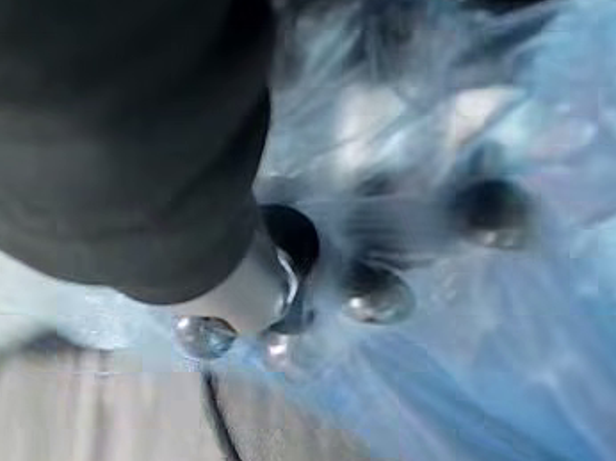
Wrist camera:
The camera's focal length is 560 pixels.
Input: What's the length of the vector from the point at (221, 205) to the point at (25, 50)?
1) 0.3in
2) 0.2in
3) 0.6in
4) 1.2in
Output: 4
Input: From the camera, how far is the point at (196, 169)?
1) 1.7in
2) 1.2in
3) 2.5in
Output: 3
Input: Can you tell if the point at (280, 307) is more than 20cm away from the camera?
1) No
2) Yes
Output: 1
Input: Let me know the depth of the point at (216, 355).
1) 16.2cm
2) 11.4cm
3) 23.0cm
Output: 2
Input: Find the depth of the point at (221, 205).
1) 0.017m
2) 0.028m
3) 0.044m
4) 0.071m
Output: 4
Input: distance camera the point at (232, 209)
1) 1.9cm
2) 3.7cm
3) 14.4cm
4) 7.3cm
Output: 4
